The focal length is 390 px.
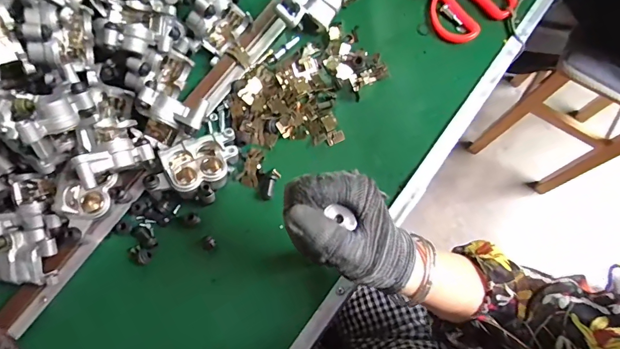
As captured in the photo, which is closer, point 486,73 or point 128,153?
point 128,153

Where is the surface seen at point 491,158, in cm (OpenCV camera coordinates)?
(53.4, -4.7, 117.7)

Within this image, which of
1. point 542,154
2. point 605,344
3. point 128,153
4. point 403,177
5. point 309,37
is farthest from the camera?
point 542,154

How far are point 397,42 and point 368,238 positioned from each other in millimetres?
344

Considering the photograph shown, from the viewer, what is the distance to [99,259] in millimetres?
451

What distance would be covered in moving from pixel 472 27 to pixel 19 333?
64.1 centimetres

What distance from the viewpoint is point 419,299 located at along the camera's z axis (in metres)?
0.315

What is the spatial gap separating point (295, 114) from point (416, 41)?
192 millimetres

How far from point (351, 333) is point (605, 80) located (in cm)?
62.7

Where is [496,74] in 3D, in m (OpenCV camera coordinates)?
(0.234, -0.127, 0.500)

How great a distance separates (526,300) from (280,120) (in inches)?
12.39

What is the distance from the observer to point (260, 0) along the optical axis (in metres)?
0.630

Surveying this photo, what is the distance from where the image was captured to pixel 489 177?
120.9 cm

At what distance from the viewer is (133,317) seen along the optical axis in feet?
1.507

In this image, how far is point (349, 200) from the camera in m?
0.270

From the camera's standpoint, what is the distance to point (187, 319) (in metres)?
0.484

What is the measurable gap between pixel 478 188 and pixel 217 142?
3.263 ft

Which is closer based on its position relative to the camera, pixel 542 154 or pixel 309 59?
pixel 309 59

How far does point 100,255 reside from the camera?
45.3cm

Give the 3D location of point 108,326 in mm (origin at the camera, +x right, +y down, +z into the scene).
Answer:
(-235, 176, 445)

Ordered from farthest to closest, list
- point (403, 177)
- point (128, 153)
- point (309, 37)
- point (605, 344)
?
1. point (309, 37)
2. point (403, 177)
3. point (128, 153)
4. point (605, 344)

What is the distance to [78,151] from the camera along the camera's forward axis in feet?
1.223

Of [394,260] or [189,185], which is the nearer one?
[394,260]
